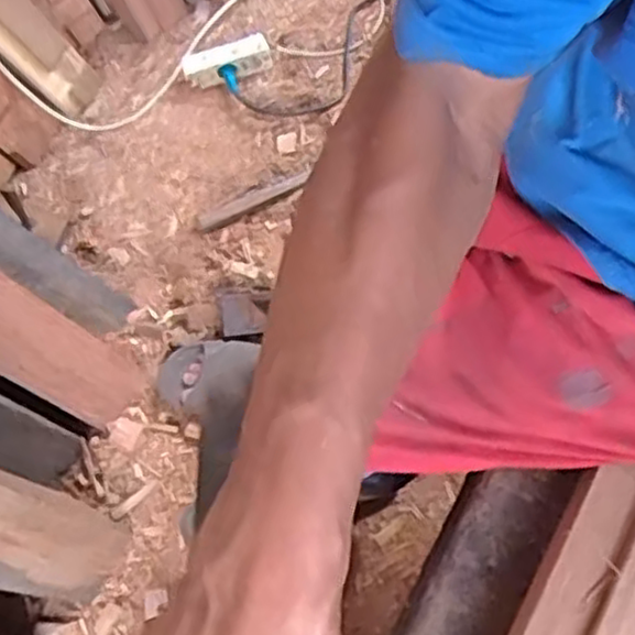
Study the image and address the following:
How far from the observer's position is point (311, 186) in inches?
12.93

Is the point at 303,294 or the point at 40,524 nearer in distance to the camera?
the point at 303,294

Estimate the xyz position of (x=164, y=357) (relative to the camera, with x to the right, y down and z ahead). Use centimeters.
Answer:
(-23.5, 5.9, 122.8)

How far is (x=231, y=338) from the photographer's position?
1219 mm

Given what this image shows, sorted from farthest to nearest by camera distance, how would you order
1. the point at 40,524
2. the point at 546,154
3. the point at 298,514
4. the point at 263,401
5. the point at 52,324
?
the point at 52,324
the point at 40,524
the point at 546,154
the point at 263,401
the point at 298,514

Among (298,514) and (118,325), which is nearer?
(298,514)

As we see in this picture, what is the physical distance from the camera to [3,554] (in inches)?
36.82

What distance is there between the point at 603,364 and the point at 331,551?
0.277 metres

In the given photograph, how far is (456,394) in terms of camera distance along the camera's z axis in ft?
1.672

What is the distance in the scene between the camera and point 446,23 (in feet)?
0.936

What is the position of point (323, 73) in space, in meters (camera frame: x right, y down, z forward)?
(0.010, -0.448, 1.401)

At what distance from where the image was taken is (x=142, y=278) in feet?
4.153

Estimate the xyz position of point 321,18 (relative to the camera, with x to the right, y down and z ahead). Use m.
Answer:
(0.008, -0.578, 1.466)

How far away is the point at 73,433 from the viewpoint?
1.135m

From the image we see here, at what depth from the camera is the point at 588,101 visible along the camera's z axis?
45.5 cm

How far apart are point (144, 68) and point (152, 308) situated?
0.481 metres

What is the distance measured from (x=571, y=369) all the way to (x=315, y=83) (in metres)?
1.032

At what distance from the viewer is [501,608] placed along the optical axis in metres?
0.556

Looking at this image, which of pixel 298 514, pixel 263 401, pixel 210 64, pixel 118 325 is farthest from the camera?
pixel 210 64

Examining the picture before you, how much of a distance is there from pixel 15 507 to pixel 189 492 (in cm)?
31.4

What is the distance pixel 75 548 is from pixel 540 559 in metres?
0.686

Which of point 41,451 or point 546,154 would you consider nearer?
point 546,154

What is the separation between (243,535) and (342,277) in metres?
0.096
